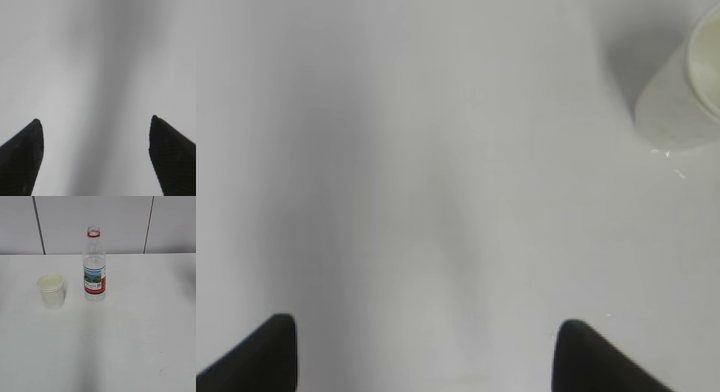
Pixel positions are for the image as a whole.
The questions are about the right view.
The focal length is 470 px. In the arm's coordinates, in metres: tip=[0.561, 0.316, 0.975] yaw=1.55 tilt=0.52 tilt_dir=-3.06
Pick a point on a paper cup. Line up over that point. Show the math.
Paper cup: at (691, 87)
Where the gripper would land: (441, 306)
Error right in the image ≈ 0.129 m
Error up in the image ≈ 0.117 m
Image right, in the arm's axes = (cos(yaw), sin(yaw)) = (cos(1.55), sin(1.55)) = (0.021, 1.000)
Image up, in the arm's axes = (-sin(yaw), cos(yaw)) = (-1.000, 0.021)
Move = error right * image right + error up * image up = 0.129 * (0.021, 1.000) + 0.117 * (-1.000, 0.021) = (-0.114, 0.131) m
New position = tip + move = (0.561, 0.316) + (-0.114, 0.131) = (0.447, 0.447) m
Length of the move = sqrt((-0.114)^2 + 0.131^2) = 0.174 m
Lined up before the move (within 0.02 m)? 0.174 >= 0.02, so no
